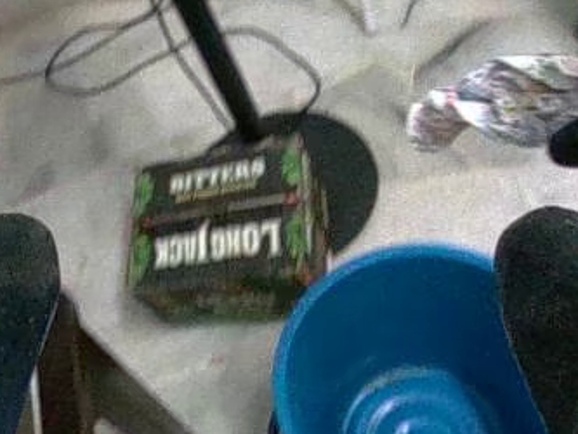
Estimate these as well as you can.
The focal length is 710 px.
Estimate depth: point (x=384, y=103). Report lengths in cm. 106.3cm
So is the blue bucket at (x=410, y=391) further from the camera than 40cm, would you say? Yes
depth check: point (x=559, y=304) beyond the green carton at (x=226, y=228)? No
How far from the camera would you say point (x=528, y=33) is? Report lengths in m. 1.092m
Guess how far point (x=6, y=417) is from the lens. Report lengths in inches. 3.3in
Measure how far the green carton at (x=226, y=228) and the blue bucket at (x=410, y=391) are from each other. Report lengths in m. 0.288m
